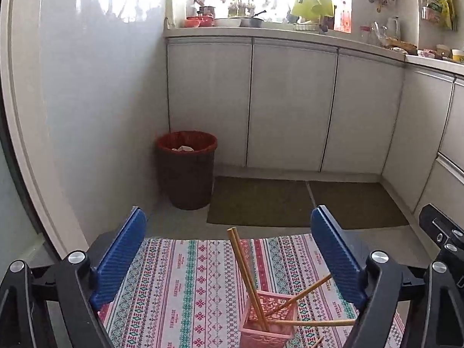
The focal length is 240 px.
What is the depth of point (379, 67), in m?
0.94
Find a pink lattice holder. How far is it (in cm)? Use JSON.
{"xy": [256, 339], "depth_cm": 25.4}
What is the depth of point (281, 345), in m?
0.25
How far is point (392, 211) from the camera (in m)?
0.97
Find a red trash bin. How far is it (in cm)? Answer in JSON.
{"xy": [184, 173], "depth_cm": 94.6}
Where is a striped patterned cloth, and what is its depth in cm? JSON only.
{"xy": [171, 321], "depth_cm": 32.8}
